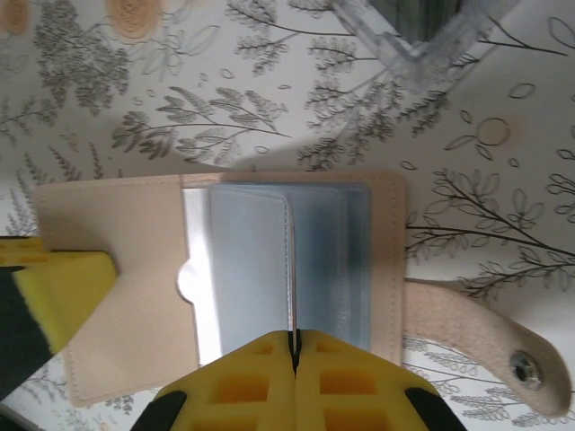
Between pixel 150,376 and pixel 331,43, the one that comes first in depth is pixel 331,43.
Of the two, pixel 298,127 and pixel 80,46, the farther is pixel 80,46.
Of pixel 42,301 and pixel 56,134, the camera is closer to pixel 42,301.
